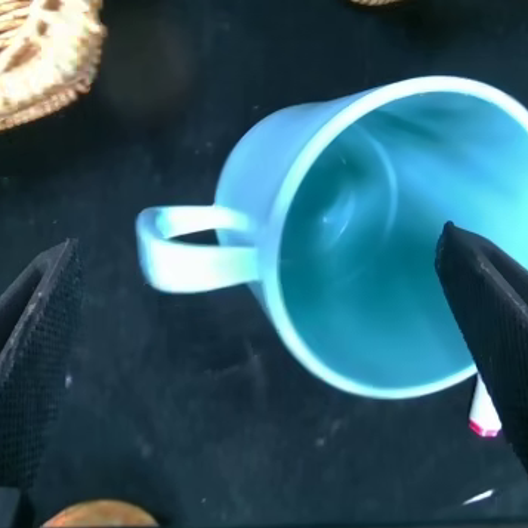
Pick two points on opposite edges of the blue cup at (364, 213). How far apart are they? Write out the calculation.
Real size ≈ 6.9 cm
Endpoints: (289, 350), (441, 76)
Apparent size = √((441 - 289)² + (350 - 76)²) = 313 px
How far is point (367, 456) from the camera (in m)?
0.241
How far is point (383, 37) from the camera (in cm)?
19.3
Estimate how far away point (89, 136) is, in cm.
17.8
